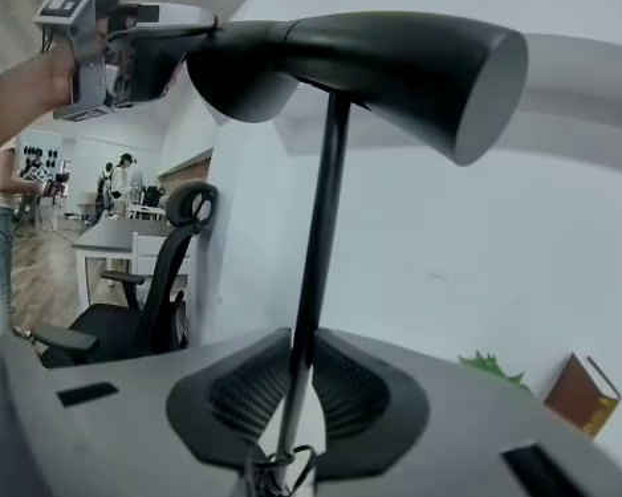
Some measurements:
Query: Which is farther out, the spot at pixel (x=326, y=190) or the spot at pixel (x=393, y=227)?
Result: the spot at pixel (x=393, y=227)
Query: I need the actual distance from the spot at pixel (x=150, y=333) to the spot at pixel (x=151, y=90), not the on-screen one. (in centimetres)
Result: 70.7 cm
Query: How distant is the spot at pixel (x=348, y=220) from the spot at pixel (x=159, y=282)? (in centimetres)
Result: 56.7 cm
Query: What depth would a depth sensor at the camera report for the spot at pixel (x=348, y=220)? (in centimetres)
Result: 53.9 cm
Query: I need to know: is the spot at pixel (x=159, y=282) over 26 cm from the camera?
Result: yes
Query: Distance of the spot at pixel (x=150, y=333) from camera < 100 cm?
Result: yes
Query: What is the depth value of the spot at pixel (x=151, y=90)? (in centimetres)
Result: 15.1 cm
